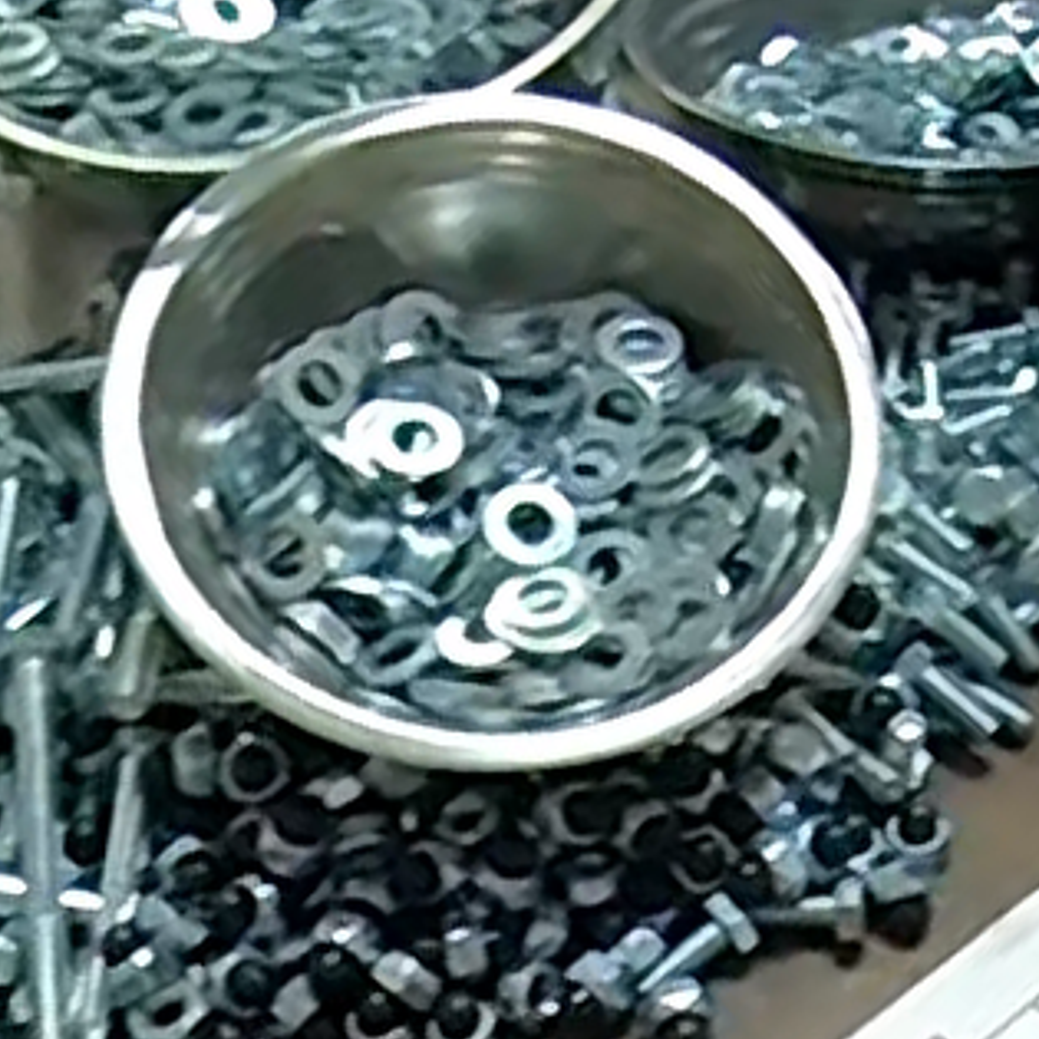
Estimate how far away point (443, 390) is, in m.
0.454
